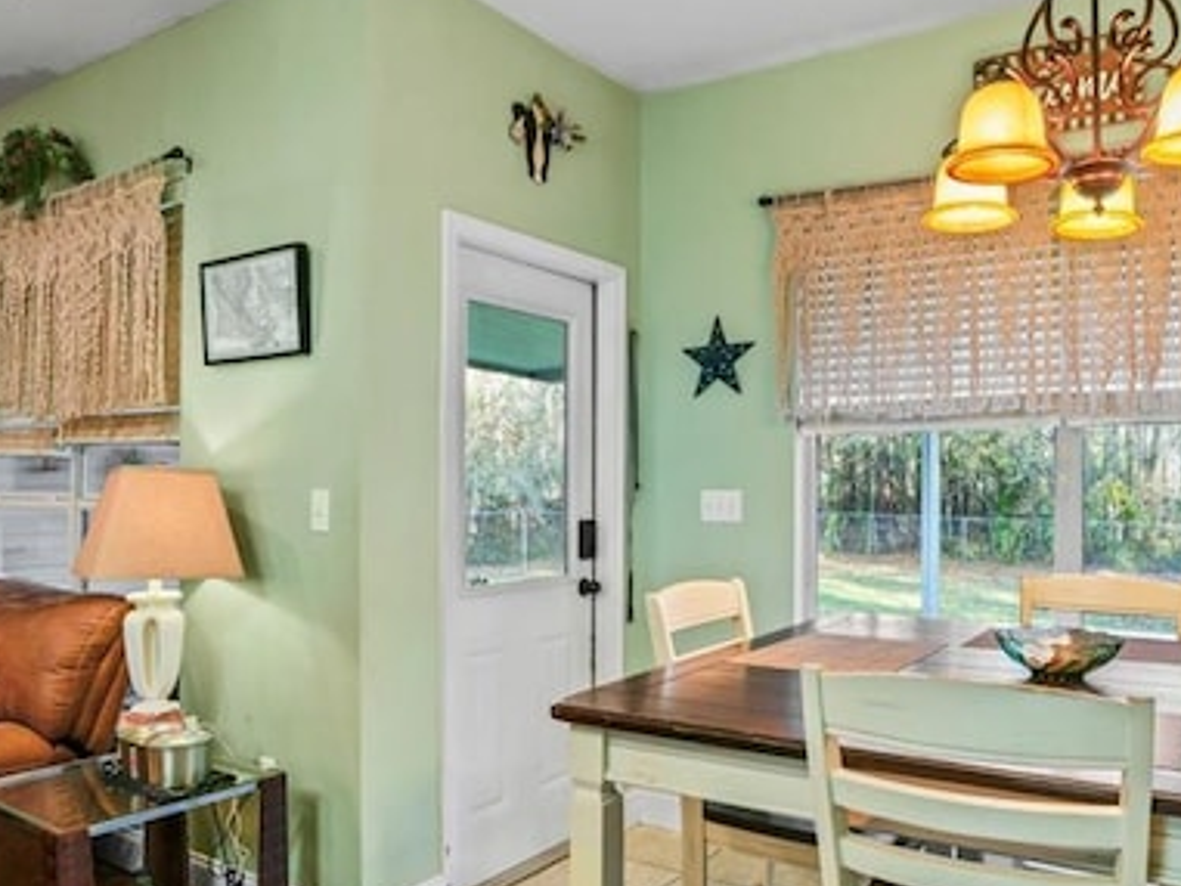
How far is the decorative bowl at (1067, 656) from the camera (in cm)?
187.3
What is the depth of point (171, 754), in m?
2.430
